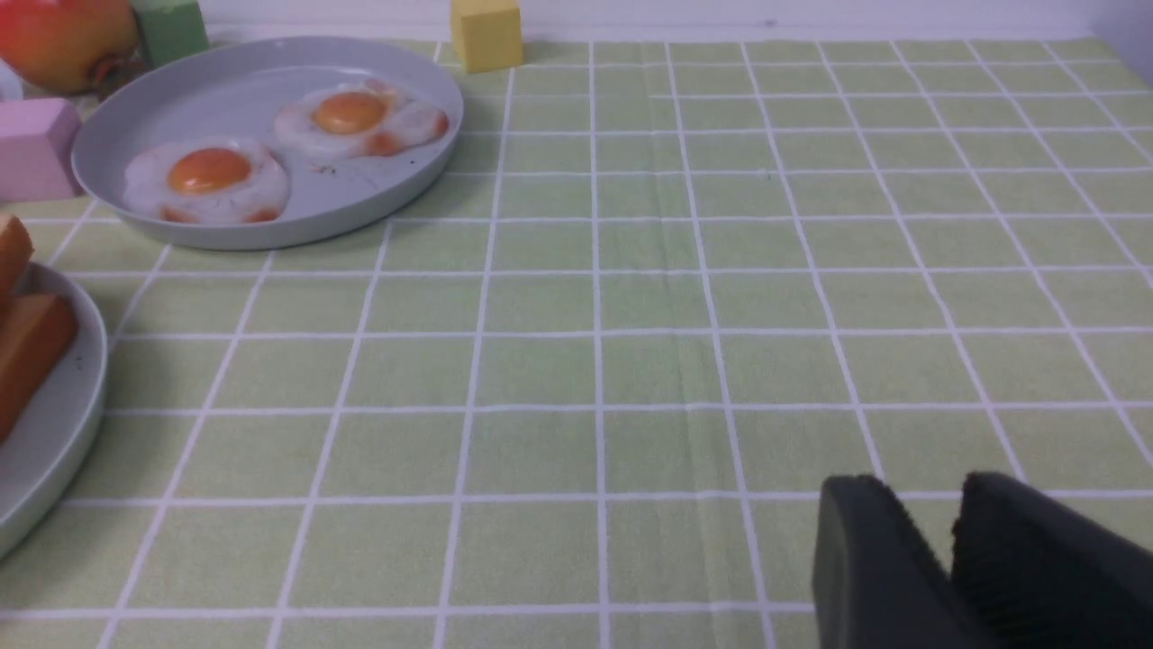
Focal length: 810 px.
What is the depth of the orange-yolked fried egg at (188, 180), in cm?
38.3
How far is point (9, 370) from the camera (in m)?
0.29
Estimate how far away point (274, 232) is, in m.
0.35
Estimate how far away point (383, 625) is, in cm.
24.1
